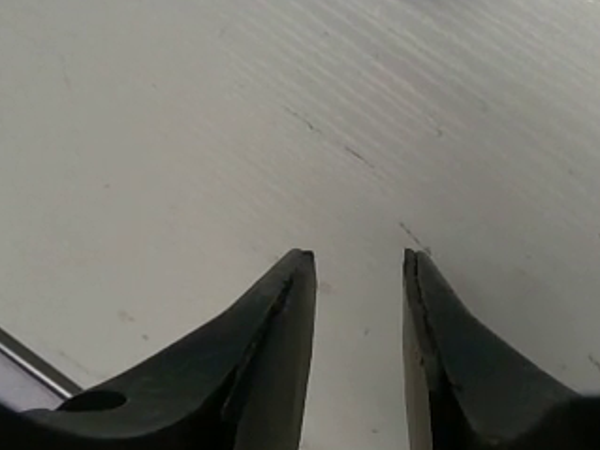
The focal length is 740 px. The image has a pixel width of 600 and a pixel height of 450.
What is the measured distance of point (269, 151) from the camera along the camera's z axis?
0.865 ft

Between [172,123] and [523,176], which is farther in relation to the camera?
[172,123]

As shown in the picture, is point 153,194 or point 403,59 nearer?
point 403,59

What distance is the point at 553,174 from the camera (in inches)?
9.12

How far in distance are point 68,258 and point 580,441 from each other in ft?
0.966

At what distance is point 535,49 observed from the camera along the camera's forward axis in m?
0.222

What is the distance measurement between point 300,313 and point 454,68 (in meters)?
0.128

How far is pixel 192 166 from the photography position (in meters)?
0.276

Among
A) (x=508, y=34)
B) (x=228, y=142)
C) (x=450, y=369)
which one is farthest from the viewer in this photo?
(x=228, y=142)

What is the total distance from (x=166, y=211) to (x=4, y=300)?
0.299 ft

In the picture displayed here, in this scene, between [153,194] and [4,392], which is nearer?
[153,194]

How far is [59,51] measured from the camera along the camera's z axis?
280 millimetres

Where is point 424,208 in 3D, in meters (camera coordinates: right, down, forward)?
(0.043, -0.006, 0.251)

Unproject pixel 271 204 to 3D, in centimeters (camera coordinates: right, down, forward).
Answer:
(-1.0, -0.8, 27.0)

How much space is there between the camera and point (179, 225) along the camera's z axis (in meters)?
0.286

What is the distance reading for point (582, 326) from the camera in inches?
9.61

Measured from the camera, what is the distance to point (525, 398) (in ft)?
0.250

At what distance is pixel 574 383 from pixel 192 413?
21.2 centimetres

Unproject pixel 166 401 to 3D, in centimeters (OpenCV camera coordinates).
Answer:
(-1.3, 1.8, 7.8)

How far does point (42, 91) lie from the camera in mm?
288

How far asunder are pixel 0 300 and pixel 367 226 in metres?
0.166

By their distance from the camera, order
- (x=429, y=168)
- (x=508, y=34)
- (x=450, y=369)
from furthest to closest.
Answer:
(x=429, y=168) > (x=508, y=34) > (x=450, y=369)

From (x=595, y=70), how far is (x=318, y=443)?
0.576 feet
